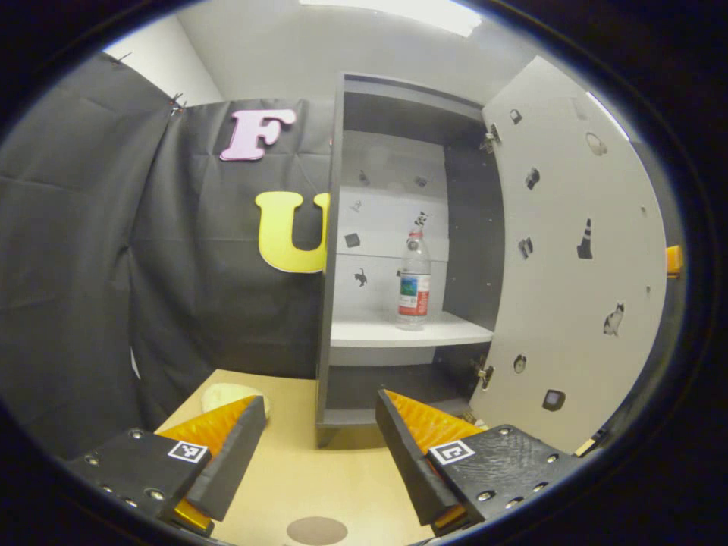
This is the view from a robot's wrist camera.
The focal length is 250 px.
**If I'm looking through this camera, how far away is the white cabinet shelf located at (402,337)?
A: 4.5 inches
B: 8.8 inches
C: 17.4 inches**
C

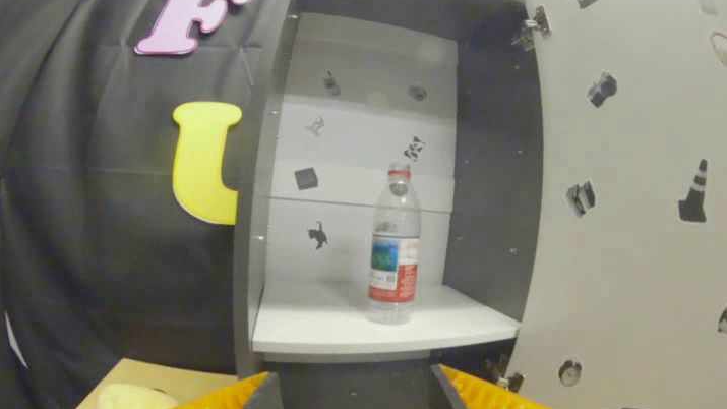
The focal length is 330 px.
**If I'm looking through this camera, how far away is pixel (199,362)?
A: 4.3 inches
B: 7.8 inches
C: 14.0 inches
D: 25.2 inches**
D

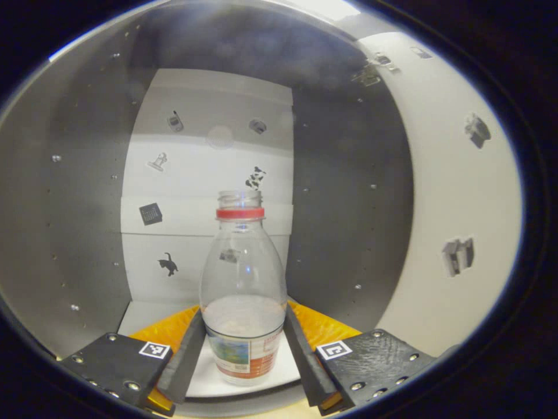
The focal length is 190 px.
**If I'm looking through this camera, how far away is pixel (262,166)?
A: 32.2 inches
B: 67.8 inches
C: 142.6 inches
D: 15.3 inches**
D

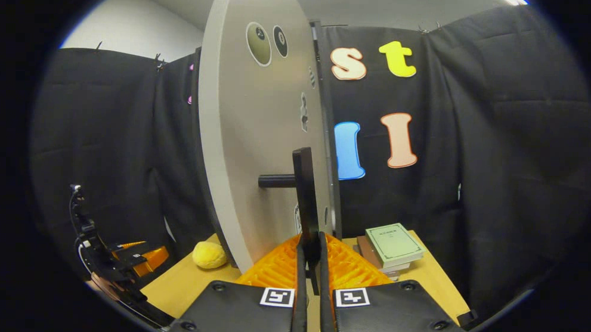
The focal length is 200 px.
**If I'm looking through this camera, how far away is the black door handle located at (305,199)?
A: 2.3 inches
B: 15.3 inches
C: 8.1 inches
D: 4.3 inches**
D

